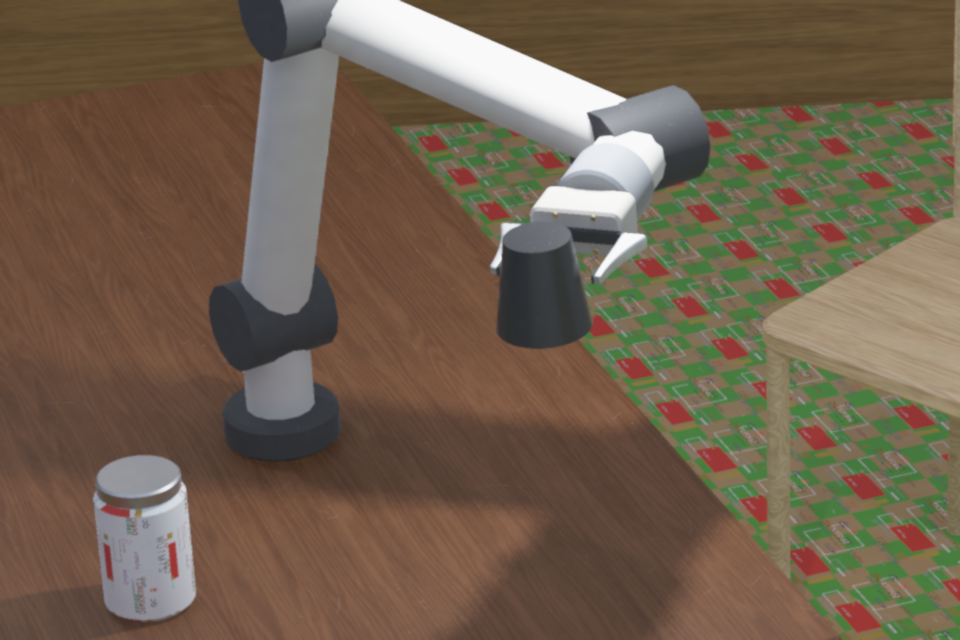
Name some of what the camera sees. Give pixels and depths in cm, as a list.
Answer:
- cup (541,288): 274.0 cm

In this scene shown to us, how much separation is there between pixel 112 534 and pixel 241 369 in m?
0.32

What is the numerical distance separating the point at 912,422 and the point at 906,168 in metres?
0.89

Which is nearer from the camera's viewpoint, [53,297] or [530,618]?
[530,618]

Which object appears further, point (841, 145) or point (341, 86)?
point (841, 145)

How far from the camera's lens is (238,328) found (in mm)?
3203

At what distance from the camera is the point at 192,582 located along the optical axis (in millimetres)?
3009

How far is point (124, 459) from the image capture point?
3.00 meters

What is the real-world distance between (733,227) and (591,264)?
0.26 m

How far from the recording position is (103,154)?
12.924ft

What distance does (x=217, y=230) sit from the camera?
3.73m

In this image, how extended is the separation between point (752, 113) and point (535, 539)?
2.85 m

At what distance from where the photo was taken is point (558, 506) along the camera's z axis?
314.9 cm

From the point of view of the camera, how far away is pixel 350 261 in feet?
11.97

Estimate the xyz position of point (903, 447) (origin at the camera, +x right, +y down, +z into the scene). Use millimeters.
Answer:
(598, 180, 4757)

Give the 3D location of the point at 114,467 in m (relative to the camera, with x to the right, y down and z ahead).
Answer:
(-0.324, 0.131, 2.983)

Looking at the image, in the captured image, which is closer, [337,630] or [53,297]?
[337,630]

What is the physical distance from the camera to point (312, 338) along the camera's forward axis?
3.23 meters
